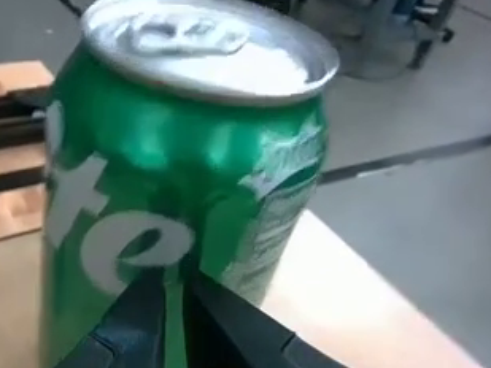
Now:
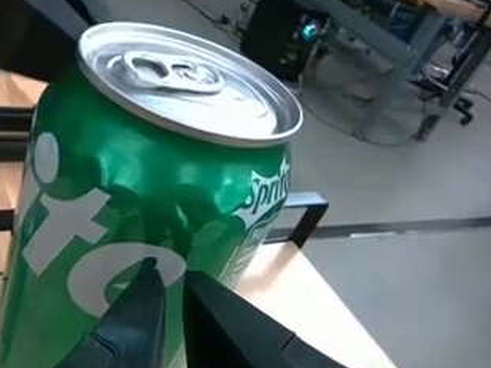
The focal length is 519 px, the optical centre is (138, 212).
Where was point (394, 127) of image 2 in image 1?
[388, 59]
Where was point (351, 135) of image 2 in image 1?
[345, 75]
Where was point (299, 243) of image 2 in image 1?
hidden
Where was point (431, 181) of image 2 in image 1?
[432, 108]
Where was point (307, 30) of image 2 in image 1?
out of view
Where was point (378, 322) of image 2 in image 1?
[398, 256]
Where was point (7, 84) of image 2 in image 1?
out of view
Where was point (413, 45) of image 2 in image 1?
out of view
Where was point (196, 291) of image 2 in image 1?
on the gripper
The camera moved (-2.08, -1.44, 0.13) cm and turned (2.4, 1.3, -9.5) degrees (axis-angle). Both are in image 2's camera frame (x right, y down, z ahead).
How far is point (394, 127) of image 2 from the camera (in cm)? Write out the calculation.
Same point in image 1: (388, 59)
Lens distortion: small
Corrected for the turn = (388, 59) rotated by (-2.4, -1.3, 9.5) degrees = (391, 125)
Disparity in x = 391 − 394 = -3 px, too small to triangulate
Depth ≈ 330.7 cm
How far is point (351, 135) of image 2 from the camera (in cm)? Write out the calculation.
Same point in image 1: (345, 75)
Lens distortion: small
Corrected for the turn = (345, 75) rotated by (-2.4, -1.3, 9.5) degrees = (347, 133)
Disparity in x = 347 − 351 = -4 px, too small to triangulate
Depth ≈ 301.3 cm
